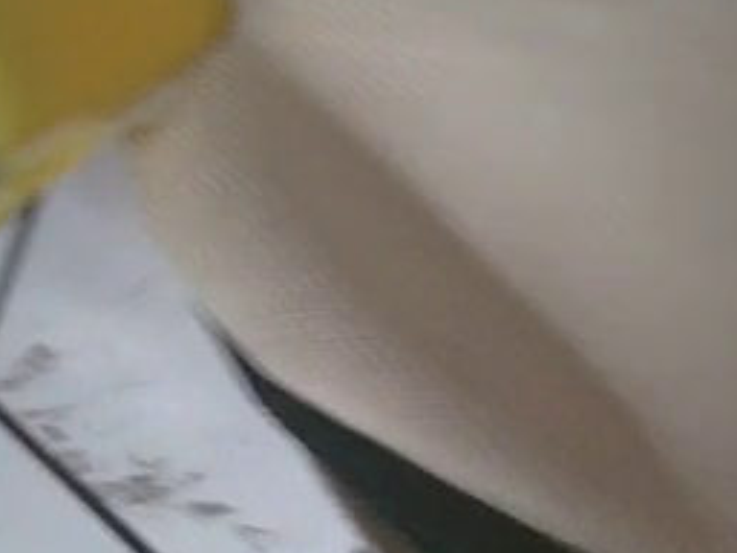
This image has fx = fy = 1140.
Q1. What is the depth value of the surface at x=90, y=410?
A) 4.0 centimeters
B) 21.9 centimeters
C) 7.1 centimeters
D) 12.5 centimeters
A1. B

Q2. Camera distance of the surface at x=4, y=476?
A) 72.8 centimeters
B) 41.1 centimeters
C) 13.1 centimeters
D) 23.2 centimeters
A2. D

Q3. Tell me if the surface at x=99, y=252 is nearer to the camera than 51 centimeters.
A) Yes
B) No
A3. A

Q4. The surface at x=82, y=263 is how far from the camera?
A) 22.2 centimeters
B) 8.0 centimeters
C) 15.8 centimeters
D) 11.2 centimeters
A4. A

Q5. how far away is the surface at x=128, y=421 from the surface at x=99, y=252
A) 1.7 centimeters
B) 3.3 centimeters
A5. B

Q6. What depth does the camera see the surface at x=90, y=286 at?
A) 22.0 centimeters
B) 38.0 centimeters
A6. A

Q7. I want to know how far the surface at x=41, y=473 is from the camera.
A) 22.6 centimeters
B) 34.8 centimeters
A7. A

